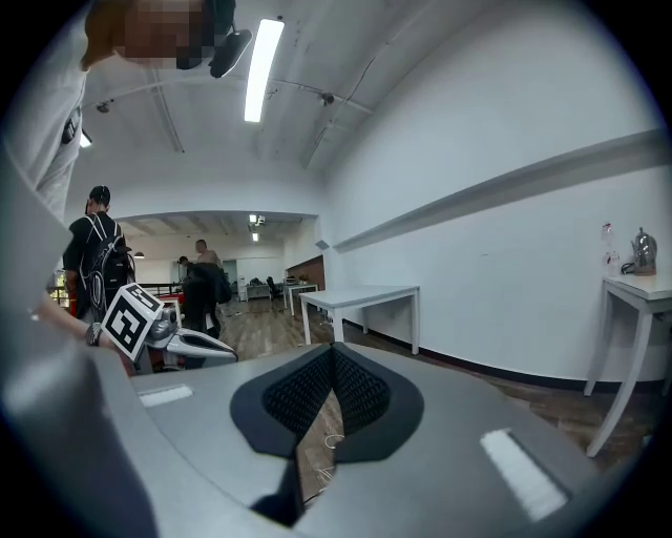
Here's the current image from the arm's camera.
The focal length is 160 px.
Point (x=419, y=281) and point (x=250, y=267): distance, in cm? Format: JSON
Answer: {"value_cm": 584}
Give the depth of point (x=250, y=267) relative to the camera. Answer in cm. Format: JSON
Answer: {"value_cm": 567}
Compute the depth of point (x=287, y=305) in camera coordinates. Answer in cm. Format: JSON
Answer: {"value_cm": 534}
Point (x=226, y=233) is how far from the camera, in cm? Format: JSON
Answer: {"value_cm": 541}
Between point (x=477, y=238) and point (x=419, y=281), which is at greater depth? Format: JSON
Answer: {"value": "point (x=419, y=281)"}
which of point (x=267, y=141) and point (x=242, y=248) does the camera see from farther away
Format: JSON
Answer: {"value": "point (x=242, y=248)"}
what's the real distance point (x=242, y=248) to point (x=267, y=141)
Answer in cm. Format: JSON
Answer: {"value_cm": 440}
